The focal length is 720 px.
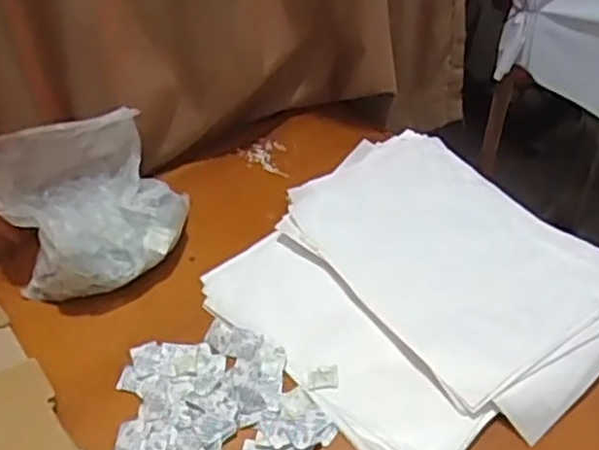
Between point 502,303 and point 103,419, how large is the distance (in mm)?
461

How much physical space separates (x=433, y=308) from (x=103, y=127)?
1.466 feet

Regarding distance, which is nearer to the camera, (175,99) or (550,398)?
(550,398)

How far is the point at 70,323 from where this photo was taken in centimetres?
86.5

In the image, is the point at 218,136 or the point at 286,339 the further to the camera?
the point at 218,136

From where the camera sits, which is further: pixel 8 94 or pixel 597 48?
pixel 597 48

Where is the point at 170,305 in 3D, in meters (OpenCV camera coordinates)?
(-0.152, 0.097, 0.883)

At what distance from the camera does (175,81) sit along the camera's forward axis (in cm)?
96.2

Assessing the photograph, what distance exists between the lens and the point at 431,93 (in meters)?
1.22

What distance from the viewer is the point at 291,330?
2.730 ft

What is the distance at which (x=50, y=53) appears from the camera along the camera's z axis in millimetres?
828

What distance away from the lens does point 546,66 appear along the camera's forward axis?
3.780ft

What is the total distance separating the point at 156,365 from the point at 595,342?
0.49 metres

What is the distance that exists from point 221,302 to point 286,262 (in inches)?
3.63

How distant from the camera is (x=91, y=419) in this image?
77.7cm

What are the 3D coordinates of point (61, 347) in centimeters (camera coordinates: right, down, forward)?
(-26.3, 13.8, 83.9)

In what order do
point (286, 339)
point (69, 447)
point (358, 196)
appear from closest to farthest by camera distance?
point (69, 447) → point (286, 339) → point (358, 196)

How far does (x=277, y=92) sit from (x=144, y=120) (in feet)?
0.62

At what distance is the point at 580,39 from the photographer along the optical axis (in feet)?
3.60

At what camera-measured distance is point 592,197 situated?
188.8 cm

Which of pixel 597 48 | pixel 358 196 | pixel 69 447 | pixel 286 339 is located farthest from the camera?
pixel 597 48

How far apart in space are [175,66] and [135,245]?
0.24 metres

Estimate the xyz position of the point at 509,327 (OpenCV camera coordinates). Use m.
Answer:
(0.241, 0.117, 0.797)
